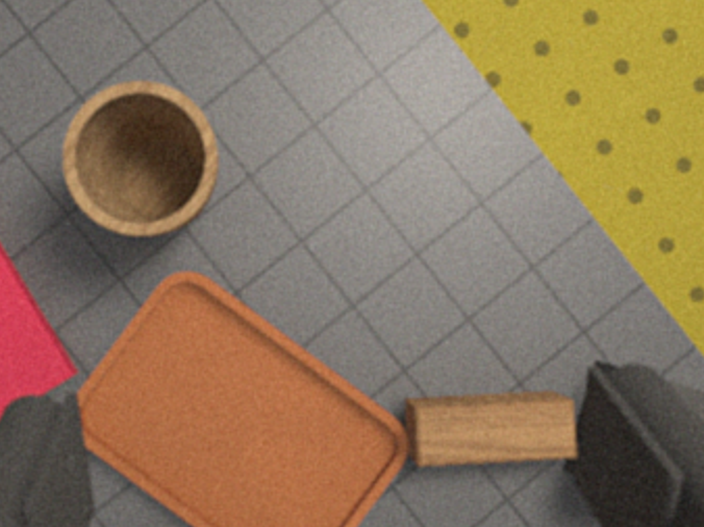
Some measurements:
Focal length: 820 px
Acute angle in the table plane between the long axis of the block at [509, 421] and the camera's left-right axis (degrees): 3 deg
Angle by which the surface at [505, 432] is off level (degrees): 0 deg
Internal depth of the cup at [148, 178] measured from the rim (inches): 3.0 inches
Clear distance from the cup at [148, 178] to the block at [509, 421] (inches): 5.3 inches
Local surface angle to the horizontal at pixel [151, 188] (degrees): 0 deg
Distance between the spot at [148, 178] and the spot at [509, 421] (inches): 8.1 inches
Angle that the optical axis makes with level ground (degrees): 83 deg
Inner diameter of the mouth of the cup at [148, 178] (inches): 2.1 inches
